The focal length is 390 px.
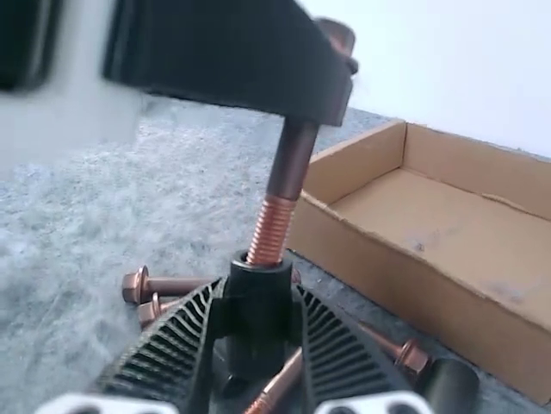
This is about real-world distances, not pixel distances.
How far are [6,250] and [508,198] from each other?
32.8 centimetres

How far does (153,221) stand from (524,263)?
0.231 m

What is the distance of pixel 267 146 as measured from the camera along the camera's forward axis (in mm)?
364

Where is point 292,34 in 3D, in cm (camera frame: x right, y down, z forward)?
(0.1, -2.7, 6.0)

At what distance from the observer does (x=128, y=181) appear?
0.934 feet

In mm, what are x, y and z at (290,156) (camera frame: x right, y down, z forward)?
(2, -13, 100)

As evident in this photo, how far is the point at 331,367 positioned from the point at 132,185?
23.7 centimetres

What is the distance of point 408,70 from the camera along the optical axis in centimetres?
44.5

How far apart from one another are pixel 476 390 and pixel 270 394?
0.080 m

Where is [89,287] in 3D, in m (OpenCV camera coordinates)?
(-0.096, 0.039, 0.192)

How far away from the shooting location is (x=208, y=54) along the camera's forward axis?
4.7cm

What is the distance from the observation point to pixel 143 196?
0.269 metres

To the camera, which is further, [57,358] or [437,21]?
[437,21]

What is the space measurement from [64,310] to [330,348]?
0.471 feet

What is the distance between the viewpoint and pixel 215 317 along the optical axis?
4.20 inches

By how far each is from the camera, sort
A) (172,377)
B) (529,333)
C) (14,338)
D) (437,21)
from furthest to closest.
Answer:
(437,21) → (14,338) → (529,333) → (172,377)

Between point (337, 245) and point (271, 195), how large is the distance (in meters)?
0.098

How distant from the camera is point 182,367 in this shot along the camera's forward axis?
8.2 centimetres

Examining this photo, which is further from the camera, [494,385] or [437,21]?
[437,21]

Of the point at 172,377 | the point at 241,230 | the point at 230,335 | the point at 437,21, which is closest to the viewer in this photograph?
the point at 172,377

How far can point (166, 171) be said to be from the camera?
303mm

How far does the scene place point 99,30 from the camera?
0.127 feet

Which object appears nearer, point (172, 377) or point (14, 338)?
point (172, 377)
